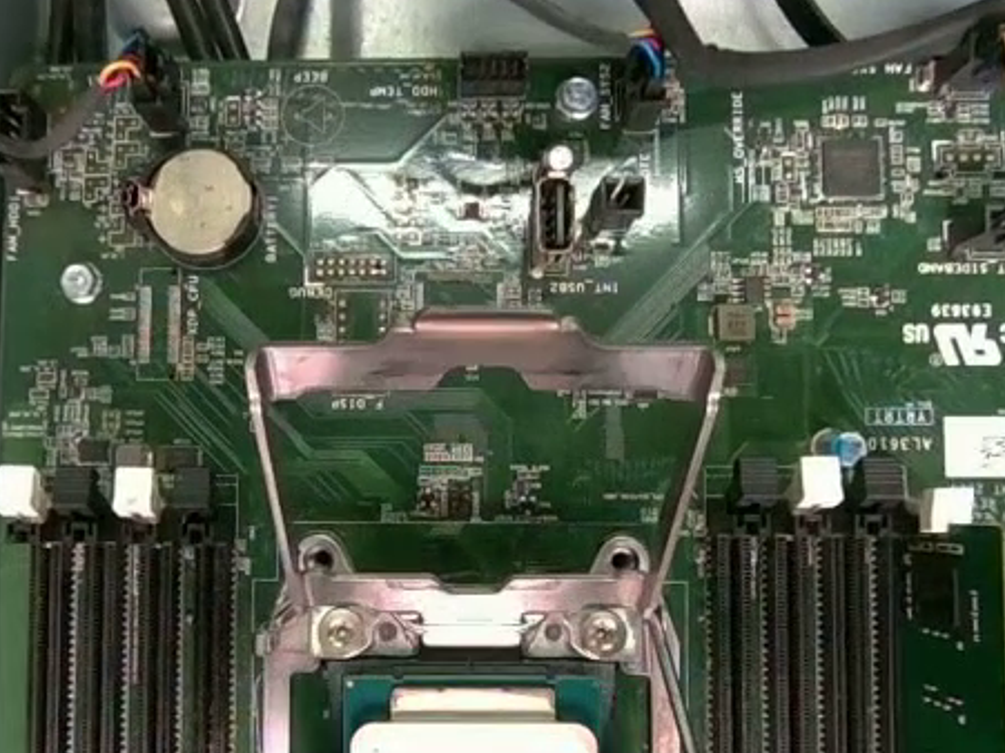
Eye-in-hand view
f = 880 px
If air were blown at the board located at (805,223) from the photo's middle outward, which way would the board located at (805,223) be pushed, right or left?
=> Right.
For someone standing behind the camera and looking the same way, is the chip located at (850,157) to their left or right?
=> Right.
